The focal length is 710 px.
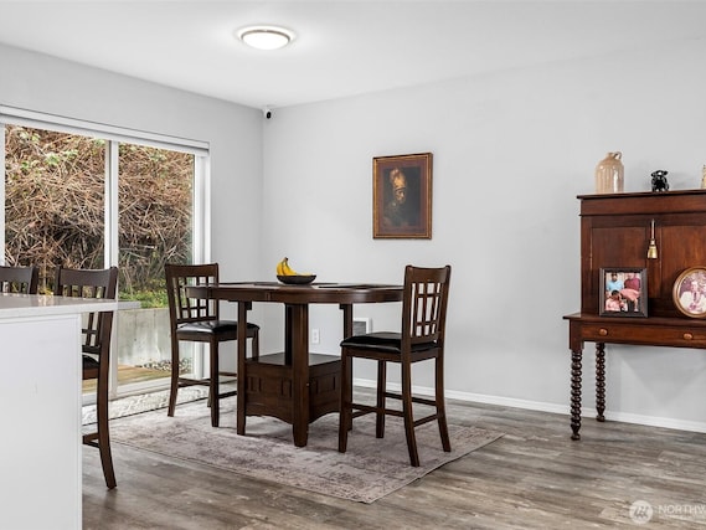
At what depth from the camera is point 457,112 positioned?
16.2 feet

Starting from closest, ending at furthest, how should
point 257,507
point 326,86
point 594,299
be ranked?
point 257,507 < point 594,299 < point 326,86

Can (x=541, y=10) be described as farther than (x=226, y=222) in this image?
No

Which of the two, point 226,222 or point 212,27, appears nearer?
point 212,27

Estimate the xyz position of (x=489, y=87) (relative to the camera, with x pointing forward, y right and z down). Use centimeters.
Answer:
(480, 93, -120)

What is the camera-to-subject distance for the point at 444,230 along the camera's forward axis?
5014 mm

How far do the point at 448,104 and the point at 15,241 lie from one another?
9.82 ft

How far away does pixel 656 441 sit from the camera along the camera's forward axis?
12.5ft

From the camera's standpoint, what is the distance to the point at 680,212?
150 inches

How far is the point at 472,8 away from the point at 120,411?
3140 mm

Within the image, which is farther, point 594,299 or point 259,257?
point 259,257

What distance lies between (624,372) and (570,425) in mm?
475

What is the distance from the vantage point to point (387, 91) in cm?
526

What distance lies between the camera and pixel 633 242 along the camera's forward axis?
393cm

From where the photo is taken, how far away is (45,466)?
2.09m

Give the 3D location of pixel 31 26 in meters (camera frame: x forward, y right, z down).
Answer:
(3.82, -1.75, -1.30)

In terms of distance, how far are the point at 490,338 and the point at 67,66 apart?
3.29 metres

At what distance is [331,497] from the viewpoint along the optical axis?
288 cm

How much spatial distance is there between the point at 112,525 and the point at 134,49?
283cm

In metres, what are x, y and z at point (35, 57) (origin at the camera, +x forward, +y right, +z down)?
(4.31, -1.95, -1.27)

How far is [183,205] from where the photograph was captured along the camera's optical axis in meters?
5.46

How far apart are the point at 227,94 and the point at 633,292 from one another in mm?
3296

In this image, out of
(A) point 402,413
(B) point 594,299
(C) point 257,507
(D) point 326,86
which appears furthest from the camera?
(D) point 326,86
